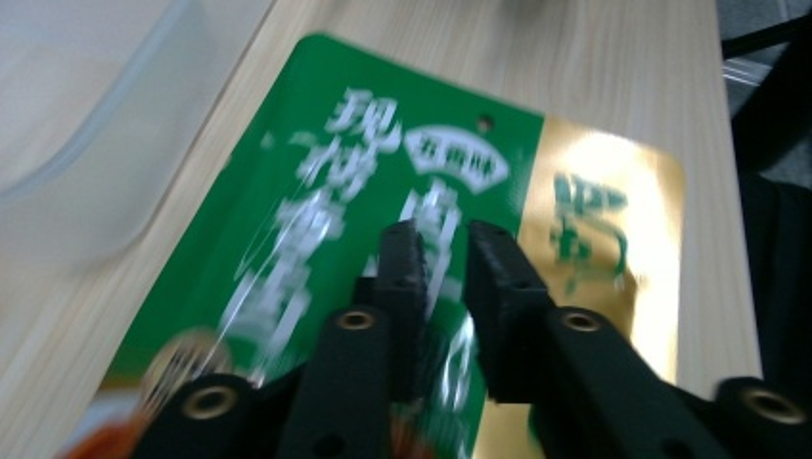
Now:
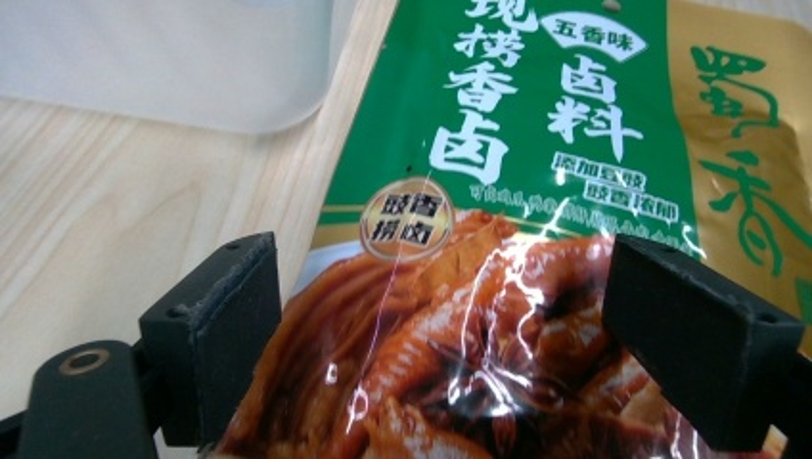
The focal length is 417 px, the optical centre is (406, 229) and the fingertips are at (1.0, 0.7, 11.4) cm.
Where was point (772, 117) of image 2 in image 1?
[619, 268]
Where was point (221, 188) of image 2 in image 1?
[18, 321]
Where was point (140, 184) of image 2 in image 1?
out of view
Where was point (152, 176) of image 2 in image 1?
out of view
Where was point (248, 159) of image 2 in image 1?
[56, 290]
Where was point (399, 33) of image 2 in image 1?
[247, 147]
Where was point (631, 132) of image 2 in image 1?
[450, 283]
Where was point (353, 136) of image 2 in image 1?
[165, 273]
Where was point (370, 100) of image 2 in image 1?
[194, 228]
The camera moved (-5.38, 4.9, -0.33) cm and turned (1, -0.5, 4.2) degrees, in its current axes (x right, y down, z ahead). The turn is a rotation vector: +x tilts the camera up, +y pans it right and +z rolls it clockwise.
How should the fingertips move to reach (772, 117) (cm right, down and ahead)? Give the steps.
Same point in image 1: (619, 268)
Lens distortion: small
With the camera's turn undone = (619, 268) rotated by (-1, 0.5, -4.2) degrees = (626, 260)
Disparity in x = 626 − 772 = -146 px
Pixels from centre = 626 − 406 = 220 px
Depth = (focal length × move right − pixels from centre × move ahead) / disparity = (417 × (-5.38) − 220 × (-0.33)) / (-146) = (-2243.46 − (-72.6)) / (-146) = -2170.86 / (-146) = 14.9 cm
Right of the camera ≈ 13.2 cm
Down from the camera ≈ -4.1 cm
Offset = (right, down, depth) − fingertips = (13.2, -4.1, 14.9) − (1.0, 0.7, 11.4) = (12.2, -4.8, 3.5) cm
Between the fingers? no
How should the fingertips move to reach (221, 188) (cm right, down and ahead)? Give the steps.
Same point in image 1: (18, 321)
Lens distortion: small
With the camera's turn undone = (18, 321) rotated by (-1, 0.5, -4.2) degrees = (31, 356)
Disparity in x = 31 − 221 = -190 px
Pixels from centre = 31 − 406 = -375 px
Depth = (focal length × move right − pixels from centre × move ahead) / disparity = (417 × (-5.38) − (-375) × (-0.33)) / (-190) = (-2243.46 − 123.75) / (-190) = -2367.21 / (-190) = 12.5 cm
Right of the camera = (x − centre x) × depth / focal length = (221 − 406) × 12.5 / 417 = -5.5 cm
Down from the camera = (y − centre y) × depth / focal length = (188 − 229) × 12.5 / 417 = -1.2 cm
Offset = (right, down, depth) − fingertips = (-5.5, -1.2, 12.5) − (1.0, 0.7, 11.4) = (-6.5, -1.9, 1.1) cm
Between the fingers? no
